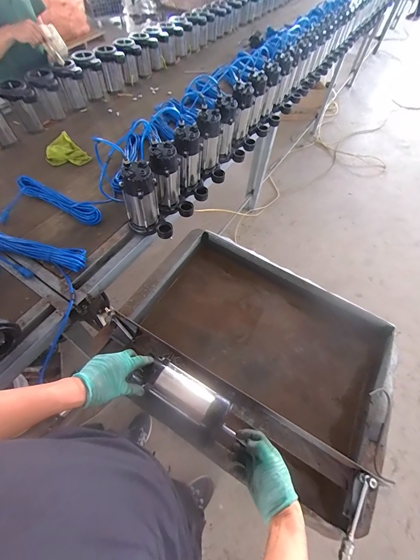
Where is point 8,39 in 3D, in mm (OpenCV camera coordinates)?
(-903, -1079, 1174)

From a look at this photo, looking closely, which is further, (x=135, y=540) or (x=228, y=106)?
(x=228, y=106)

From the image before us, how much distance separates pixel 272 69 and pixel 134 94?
0.83 meters

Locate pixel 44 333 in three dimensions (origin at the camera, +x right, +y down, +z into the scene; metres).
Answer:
(-0.471, 0.152, 0.743)

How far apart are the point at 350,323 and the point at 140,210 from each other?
78.8cm

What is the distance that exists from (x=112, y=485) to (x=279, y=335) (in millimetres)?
734

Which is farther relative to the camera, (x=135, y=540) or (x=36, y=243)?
(x=36, y=243)

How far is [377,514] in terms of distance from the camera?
1.25 metres

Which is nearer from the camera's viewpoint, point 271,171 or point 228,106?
point 228,106

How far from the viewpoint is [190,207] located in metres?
0.99

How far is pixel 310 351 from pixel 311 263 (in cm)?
124.9

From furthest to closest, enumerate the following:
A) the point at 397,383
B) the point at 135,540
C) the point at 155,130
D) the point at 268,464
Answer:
the point at 397,383, the point at 155,130, the point at 268,464, the point at 135,540

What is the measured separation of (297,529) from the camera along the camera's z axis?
1.344 ft

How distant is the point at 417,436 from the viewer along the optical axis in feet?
4.60

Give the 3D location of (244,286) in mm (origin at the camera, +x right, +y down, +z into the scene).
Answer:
(138, 26, 1041)

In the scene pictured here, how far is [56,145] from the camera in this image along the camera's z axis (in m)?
1.19

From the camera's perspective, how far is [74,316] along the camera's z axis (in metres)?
0.82

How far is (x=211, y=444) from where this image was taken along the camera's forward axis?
0.56m

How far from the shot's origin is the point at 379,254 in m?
2.11

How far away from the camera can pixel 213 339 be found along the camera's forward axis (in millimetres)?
975

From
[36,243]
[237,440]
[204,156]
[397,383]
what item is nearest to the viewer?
[237,440]

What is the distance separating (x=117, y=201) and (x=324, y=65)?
1.86 m

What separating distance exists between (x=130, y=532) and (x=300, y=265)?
1.94 meters
